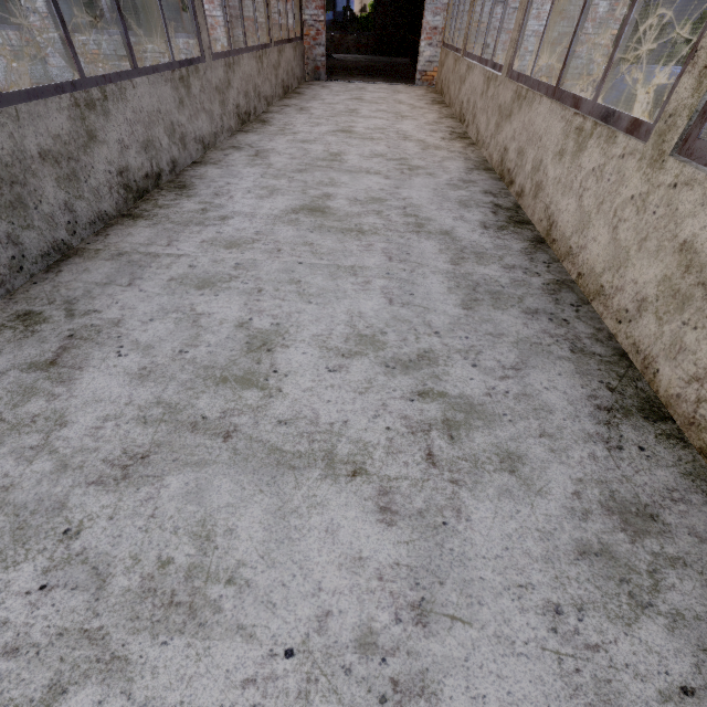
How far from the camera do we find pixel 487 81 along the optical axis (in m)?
4.66

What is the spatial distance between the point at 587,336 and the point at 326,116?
5.96m

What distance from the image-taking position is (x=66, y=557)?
1074mm

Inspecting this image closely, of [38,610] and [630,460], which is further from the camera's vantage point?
[630,460]

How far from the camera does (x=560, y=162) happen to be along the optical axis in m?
2.65

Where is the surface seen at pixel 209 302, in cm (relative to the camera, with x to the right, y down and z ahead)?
(-83, -30, 205)

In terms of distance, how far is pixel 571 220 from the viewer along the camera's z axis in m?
2.45

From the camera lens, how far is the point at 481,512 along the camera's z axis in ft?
4.00

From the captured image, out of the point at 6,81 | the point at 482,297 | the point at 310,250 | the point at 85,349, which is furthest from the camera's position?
the point at 6,81

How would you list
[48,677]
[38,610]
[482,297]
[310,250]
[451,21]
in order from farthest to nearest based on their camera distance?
[451,21] > [310,250] > [482,297] > [38,610] > [48,677]

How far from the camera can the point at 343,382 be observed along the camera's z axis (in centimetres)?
163

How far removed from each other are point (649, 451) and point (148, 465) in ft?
6.37

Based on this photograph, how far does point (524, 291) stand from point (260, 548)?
205 centimetres

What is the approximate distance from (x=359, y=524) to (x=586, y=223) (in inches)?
91.4

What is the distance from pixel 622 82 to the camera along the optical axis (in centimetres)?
745

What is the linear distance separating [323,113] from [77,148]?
4.94 m

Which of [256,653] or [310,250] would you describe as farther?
[310,250]

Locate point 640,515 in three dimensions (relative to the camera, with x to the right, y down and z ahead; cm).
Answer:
(100, 56, 123)

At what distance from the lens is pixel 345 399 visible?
5.11 ft

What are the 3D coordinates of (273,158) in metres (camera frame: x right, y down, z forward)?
(-0.94, -2.29, 4.16)

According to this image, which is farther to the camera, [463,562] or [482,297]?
[482,297]

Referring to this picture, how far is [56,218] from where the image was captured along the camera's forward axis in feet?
7.58

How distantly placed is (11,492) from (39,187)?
6.35ft
